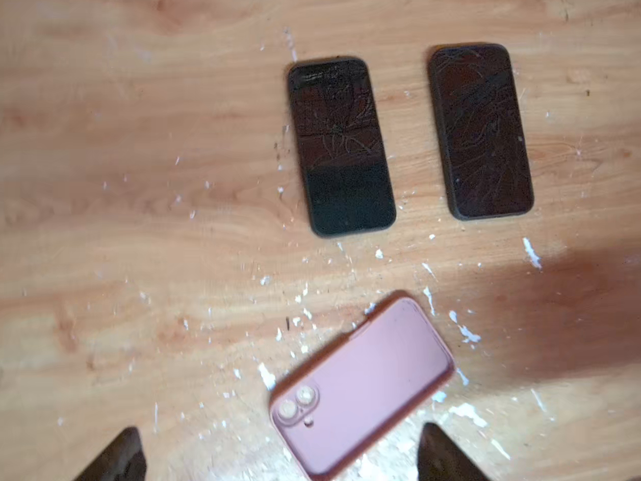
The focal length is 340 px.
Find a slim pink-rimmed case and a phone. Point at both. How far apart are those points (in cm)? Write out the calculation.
Slim pink-rimmed case: at (382, 368), depth ≈ 28.8 cm
Phone: at (470, 71), depth ≈ 31.6 cm
Gap in the image plane ≈ 26.2 cm
Depth gap = 31.6 - 28.8 = 2.8 cm
Straight-line distance = √(gap in the image plane² + depth gap²) = √(26.2² + 2.8²) = 26.3 cm
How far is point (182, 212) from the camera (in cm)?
29.6
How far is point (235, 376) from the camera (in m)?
0.282
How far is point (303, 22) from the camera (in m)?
0.325
